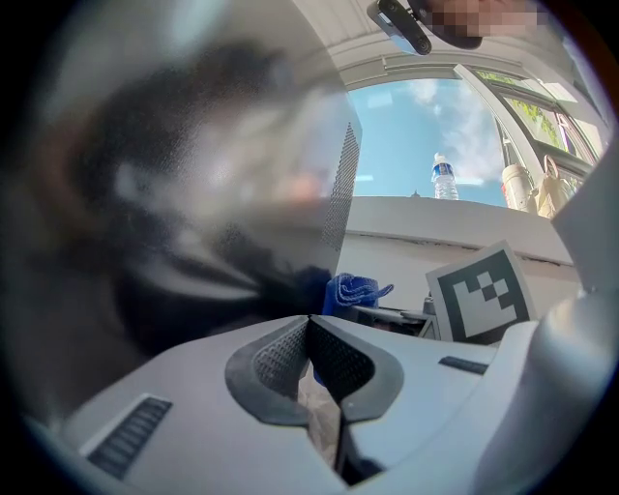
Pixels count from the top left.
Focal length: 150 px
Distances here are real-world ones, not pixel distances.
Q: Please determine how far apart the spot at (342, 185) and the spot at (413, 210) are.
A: about 20.3 centimetres
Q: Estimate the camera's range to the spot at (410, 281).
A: about 26.6 centimetres
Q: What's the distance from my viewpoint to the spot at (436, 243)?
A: about 25.0 centimetres
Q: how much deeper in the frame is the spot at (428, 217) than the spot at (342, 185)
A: about 7.0 centimetres
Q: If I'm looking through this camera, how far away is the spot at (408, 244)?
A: about 28.5 centimetres
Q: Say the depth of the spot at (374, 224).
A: about 31.2 centimetres
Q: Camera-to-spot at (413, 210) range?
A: about 27.3 centimetres
